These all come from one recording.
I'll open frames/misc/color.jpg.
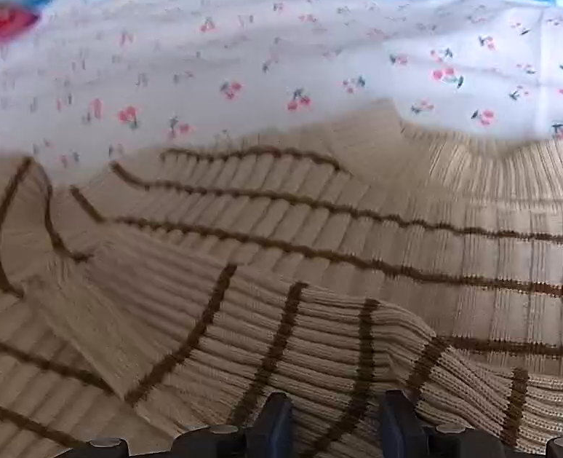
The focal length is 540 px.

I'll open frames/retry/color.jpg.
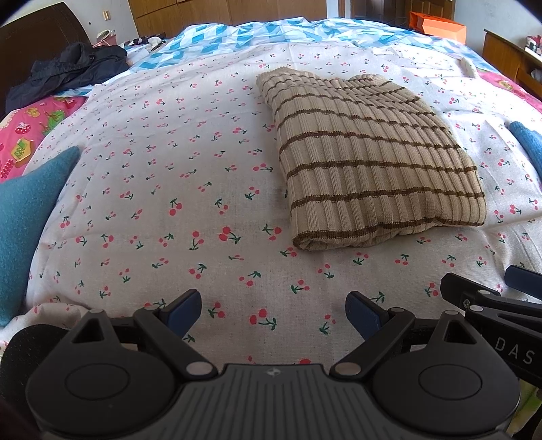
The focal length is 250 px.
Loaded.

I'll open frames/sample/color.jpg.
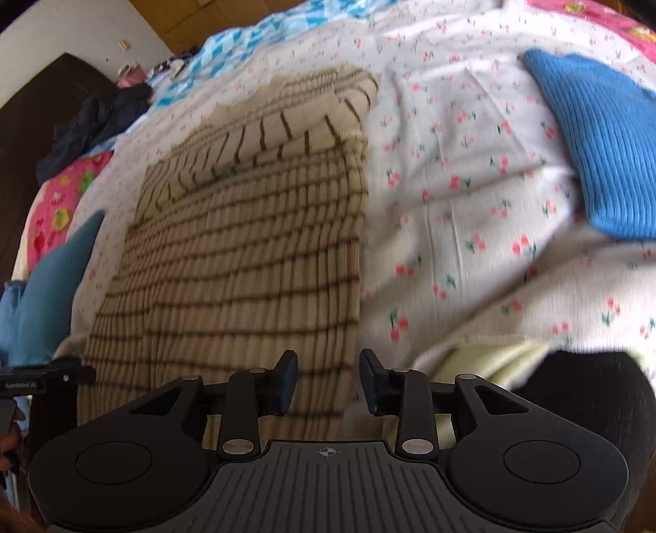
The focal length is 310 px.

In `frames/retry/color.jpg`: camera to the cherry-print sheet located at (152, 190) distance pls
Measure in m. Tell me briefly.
Somewhere near 0.24 m.
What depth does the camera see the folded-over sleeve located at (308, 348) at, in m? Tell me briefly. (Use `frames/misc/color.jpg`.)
Somewhere near 0.17 m.
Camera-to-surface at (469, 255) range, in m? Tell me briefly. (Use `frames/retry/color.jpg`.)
About 0.16 m.
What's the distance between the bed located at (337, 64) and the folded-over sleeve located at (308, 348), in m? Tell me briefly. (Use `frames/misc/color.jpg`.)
Looks like 0.22 m.
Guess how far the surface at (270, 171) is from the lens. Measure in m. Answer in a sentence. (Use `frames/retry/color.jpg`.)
The surface at (270, 171) sits about 0.23 m away.
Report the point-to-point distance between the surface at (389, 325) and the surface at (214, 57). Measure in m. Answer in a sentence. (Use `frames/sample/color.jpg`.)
I get 1.11 m.
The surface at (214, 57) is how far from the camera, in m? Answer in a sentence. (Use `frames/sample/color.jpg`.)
It's roughly 0.80 m from the lens.
